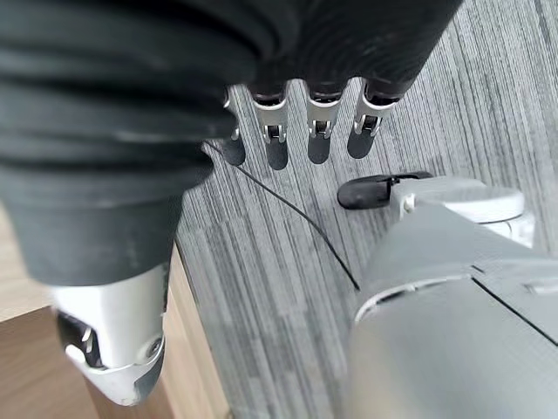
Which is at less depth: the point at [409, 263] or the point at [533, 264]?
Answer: the point at [533, 264]
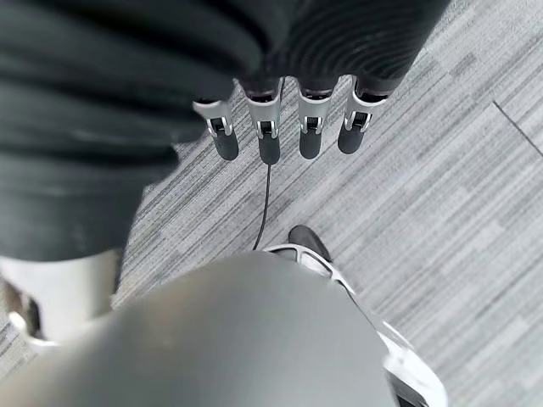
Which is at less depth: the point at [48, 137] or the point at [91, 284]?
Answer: the point at [48, 137]
